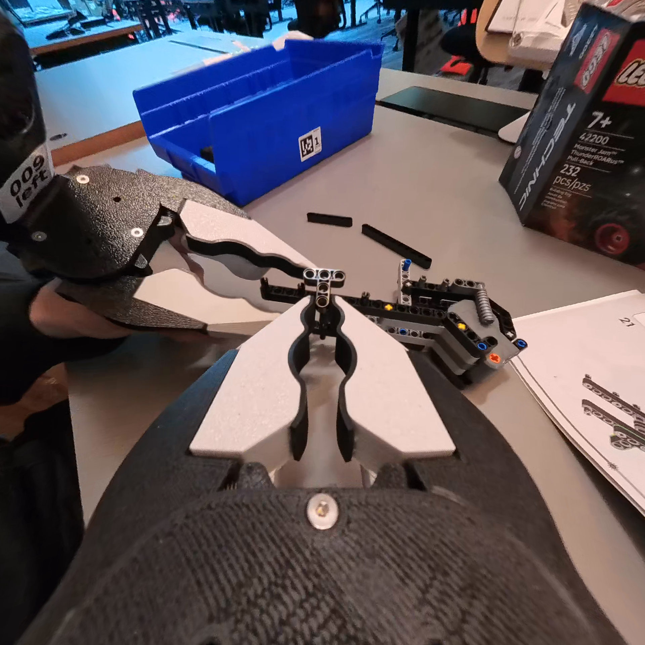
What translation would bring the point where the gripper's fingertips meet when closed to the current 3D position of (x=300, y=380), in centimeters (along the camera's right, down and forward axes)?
(-0.7, 3.2, -7.0)

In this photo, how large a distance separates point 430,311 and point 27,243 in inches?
8.67

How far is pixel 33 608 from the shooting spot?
15.2 cm

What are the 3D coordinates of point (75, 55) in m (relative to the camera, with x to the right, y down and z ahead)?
(-1.736, -1.878, 1.904)

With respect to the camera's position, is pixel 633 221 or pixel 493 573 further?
pixel 633 221

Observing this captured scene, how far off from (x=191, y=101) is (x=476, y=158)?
1.381 ft

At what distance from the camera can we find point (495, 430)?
0.225 ft

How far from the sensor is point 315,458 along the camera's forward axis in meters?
0.171

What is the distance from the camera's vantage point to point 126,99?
666 millimetres

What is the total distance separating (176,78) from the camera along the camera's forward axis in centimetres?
38.7

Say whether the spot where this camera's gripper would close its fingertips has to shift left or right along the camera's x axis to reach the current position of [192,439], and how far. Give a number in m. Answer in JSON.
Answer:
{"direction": "left", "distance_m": 0.032}

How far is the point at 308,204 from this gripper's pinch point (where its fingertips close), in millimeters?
233

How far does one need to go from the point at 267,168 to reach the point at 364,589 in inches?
15.52

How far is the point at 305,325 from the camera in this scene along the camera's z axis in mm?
108

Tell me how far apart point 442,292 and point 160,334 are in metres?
0.240

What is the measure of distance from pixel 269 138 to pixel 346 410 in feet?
1.168

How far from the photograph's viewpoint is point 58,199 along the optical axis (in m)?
0.144

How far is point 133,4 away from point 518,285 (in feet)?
20.917

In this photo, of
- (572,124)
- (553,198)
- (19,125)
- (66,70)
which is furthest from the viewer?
(66,70)

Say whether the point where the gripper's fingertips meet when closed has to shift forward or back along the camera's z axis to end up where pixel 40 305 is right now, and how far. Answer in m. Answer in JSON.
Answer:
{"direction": "forward", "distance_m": 0.030}

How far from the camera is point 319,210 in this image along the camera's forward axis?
13.01 inches

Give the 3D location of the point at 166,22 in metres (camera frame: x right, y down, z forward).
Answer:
(-2.333, -4.503, 4.055)

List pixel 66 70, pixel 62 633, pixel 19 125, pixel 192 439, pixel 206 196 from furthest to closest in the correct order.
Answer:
pixel 66 70 → pixel 206 196 → pixel 19 125 → pixel 192 439 → pixel 62 633

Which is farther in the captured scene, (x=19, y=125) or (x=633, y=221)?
(x=633, y=221)

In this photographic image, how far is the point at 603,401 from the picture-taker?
168 mm

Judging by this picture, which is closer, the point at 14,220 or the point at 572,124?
the point at 14,220

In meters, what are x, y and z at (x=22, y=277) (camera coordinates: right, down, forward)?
(-0.238, -0.036, 0.215)
